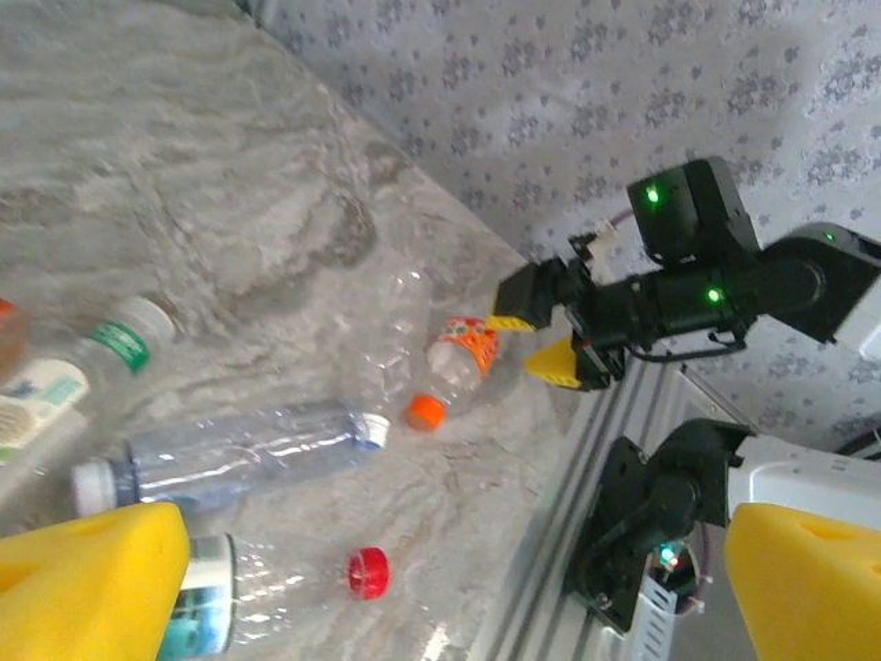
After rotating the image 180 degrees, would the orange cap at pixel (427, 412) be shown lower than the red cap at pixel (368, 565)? yes
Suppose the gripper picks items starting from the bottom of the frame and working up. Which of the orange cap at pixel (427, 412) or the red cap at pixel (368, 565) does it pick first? the red cap
